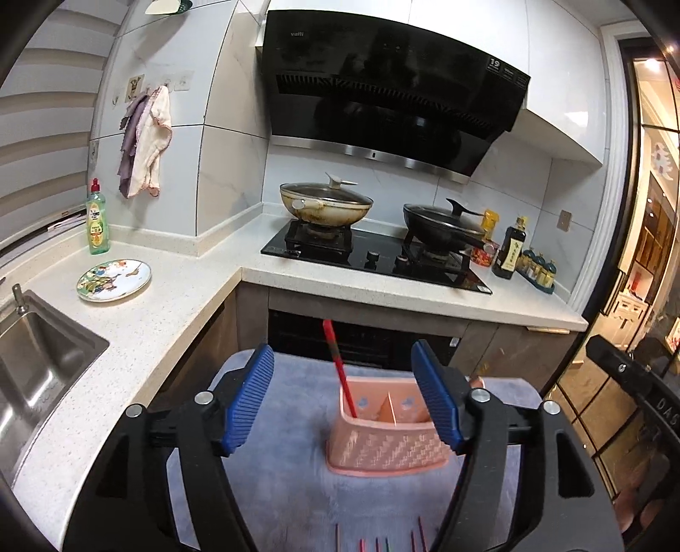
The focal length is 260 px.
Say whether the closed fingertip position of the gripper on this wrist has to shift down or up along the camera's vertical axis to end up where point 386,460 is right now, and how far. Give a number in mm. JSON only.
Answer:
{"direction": "down", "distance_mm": 196}

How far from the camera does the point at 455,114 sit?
74.8cm

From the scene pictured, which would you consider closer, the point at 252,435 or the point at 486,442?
the point at 486,442

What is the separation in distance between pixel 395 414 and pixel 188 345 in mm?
365

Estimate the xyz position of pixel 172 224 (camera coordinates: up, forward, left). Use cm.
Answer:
(14.2, 61.1, 46.8)

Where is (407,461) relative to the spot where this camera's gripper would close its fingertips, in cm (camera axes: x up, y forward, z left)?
(-20.6, 13.7, -8.6)

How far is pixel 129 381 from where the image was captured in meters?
0.256

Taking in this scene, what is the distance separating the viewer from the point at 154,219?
604 mm

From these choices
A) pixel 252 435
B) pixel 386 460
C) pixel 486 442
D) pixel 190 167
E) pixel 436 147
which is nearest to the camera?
pixel 486 442

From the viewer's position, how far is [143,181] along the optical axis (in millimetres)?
500

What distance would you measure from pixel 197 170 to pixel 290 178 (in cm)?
60.2

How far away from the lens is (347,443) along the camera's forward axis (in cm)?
24.7

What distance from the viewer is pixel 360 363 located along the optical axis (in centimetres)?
78.8

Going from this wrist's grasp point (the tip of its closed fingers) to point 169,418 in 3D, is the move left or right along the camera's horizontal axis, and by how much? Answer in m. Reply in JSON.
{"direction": "left", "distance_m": 0.059}

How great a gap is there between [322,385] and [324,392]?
15 millimetres

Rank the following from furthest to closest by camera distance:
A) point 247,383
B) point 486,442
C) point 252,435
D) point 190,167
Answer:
point 190,167 > point 252,435 > point 247,383 > point 486,442

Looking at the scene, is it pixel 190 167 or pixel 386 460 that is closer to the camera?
pixel 386 460

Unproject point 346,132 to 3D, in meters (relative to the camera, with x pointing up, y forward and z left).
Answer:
(0.571, 0.934, -0.022)

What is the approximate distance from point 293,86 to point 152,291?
808mm

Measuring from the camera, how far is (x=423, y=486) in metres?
0.265

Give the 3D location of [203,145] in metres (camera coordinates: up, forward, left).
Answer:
(0.329, 0.535, 0.347)

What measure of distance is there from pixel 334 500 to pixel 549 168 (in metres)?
1.638

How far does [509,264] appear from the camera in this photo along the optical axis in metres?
0.939

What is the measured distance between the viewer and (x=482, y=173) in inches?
41.83

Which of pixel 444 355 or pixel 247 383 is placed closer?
pixel 247 383

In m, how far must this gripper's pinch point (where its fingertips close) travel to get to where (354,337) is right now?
0.633

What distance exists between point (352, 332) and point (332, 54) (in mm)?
866
